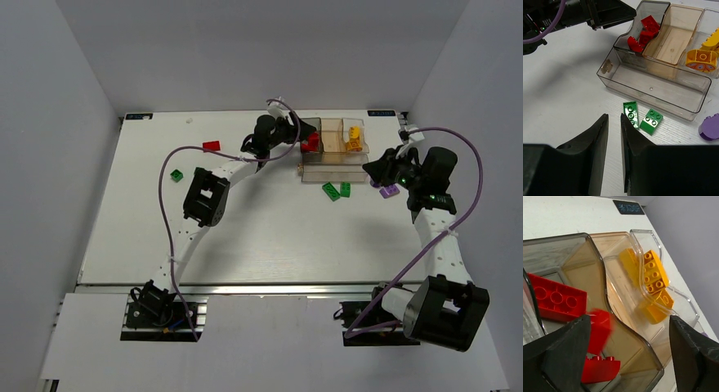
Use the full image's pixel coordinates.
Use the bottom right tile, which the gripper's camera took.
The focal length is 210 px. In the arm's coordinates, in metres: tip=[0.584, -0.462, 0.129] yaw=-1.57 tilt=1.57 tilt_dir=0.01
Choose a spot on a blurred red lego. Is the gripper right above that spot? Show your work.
Blurred red lego: at (598, 329)
Spot straight below the gripper: (558, 358)
Offset right in the image: about 0.007 m
Offset up in the image: about 0.015 m
Image right, in the arm's axes = (cos(yaw), sin(yaw)) = (cos(-1.57), sin(-1.57)) = (0.001, -1.000)
Image up, in the arm's axes = (-sin(yaw), cos(yaw)) = (1.000, 0.001)
Move = offset right * image right + offset up * image up = 0.007 * (0.001, -1.000) + 0.015 * (1.000, 0.001) = (0.015, -0.007) m
Goal = tip + move = (0.584, -0.462) + (0.015, -0.007) = (0.599, -0.469) m
Length of the move = sqrt(0.015^2 + (-0.007)^2) = 0.017 m
Lined up (within 0.02 m)? 0.017 < 0.02, so yes
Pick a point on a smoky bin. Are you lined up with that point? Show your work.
Smoky bin: at (550, 242)
Spot straight below the gripper: (558, 358)
Offset right in the image: about -0.063 m
Offset up in the image: about 0.063 m
Image right, in the arm's axes = (cos(yaw), sin(yaw)) = (cos(-1.57), sin(-1.57)) = (0.001, -1.000)
Image up, in the arm's axes = (-sin(yaw), cos(yaw)) = (1.000, 0.001)
Move = offset right * image right + offset up * image up = -0.063 * (0.001, -1.000) + 0.063 * (1.000, 0.001) = (0.063, 0.063) m
Goal = tip + move = (0.584, -0.462) + (0.063, 0.063) = (0.647, -0.399) m
Length of the move = sqrt(0.063^2 + 0.063^2) = 0.089 m
Lined up (within 0.02 m)? 0.089 >= 0.02, so no
